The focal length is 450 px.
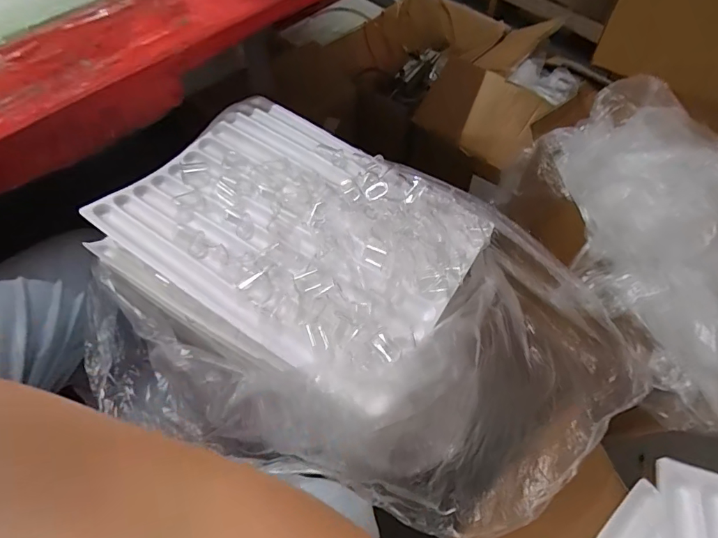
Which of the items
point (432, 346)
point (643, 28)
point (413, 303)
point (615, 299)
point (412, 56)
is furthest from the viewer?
point (412, 56)

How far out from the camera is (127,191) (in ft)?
1.784

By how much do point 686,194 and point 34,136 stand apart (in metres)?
0.769

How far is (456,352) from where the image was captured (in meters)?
0.443

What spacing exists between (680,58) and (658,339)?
81.1 cm

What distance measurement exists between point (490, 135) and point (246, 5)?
583 millimetres

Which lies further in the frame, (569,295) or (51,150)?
(569,295)

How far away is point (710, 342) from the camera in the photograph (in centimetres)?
48.5

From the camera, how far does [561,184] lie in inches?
28.19

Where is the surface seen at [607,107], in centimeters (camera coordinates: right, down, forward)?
(39.1, -25.4, 71.3)

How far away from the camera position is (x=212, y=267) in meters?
0.504

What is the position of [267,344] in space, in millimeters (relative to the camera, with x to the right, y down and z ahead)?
(-92, 76, 457)

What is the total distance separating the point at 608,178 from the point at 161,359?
62.6cm

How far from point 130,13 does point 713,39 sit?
3.708 feet

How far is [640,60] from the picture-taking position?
1.056 meters

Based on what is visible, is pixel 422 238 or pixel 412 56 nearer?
pixel 422 238

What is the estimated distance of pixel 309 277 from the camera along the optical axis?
1.630 feet

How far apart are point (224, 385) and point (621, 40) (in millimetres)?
1147

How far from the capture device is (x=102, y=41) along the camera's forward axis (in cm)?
59.1

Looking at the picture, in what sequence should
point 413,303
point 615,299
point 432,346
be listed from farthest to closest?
1. point 615,299
2. point 413,303
3. point 432,346

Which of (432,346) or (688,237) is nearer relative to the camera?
(432,346)

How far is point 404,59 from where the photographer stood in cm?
126.2

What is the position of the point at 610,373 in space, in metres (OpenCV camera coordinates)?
(0.307, 0.128, 0.551)
